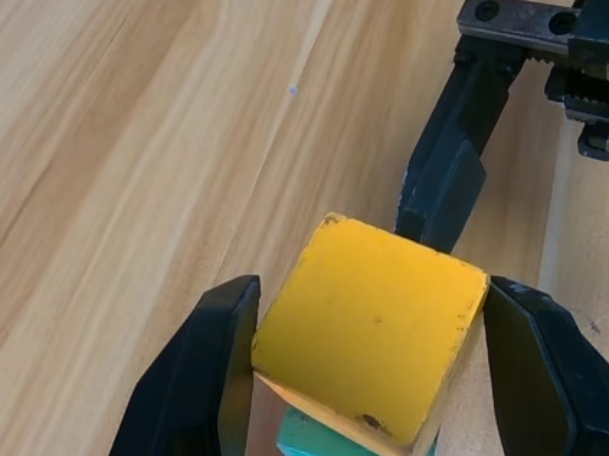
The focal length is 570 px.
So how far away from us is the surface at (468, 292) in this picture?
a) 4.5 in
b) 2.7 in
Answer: a)
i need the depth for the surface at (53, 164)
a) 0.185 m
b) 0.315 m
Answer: b)
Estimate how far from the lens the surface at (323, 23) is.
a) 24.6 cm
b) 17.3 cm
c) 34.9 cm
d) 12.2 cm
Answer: c)
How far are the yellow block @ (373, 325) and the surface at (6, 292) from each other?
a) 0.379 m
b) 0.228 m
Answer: b)
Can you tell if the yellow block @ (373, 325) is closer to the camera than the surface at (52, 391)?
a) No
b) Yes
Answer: b)
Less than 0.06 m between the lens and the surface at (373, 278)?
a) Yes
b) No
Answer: b)
